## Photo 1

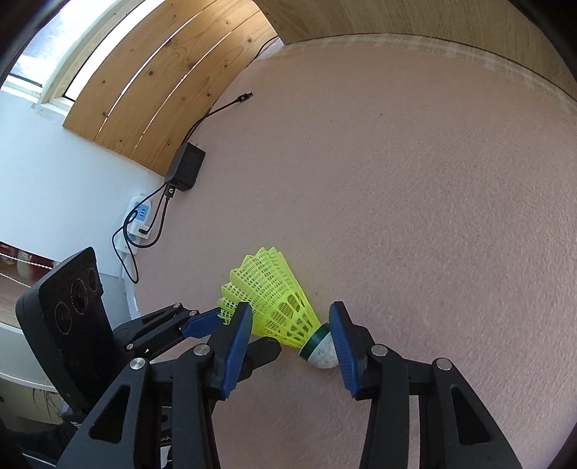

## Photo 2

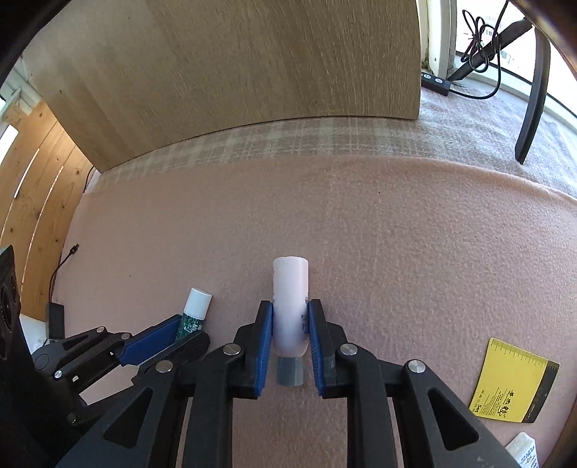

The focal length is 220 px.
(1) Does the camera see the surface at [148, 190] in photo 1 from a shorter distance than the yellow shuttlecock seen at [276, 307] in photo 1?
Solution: No
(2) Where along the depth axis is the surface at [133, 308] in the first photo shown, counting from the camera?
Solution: About 36.0 centimetres
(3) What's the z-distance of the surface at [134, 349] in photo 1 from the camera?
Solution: About 11.9 centimetres
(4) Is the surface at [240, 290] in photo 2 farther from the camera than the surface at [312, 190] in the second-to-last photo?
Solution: No
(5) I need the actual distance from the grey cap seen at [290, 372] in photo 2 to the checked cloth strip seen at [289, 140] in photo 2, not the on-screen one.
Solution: About 17.8 centimetres
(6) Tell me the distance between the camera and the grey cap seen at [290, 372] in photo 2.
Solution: About 10.9 centimetres
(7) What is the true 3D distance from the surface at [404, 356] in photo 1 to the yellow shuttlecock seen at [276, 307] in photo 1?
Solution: About 8.2 centimetres
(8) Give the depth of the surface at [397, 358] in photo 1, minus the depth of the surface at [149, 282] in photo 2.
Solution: -10.4 centimetres
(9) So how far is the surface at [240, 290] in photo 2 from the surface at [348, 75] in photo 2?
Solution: About 18.7 centimetres
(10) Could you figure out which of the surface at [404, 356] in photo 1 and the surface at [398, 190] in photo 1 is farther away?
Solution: The surface at [398, 190] in photo 1
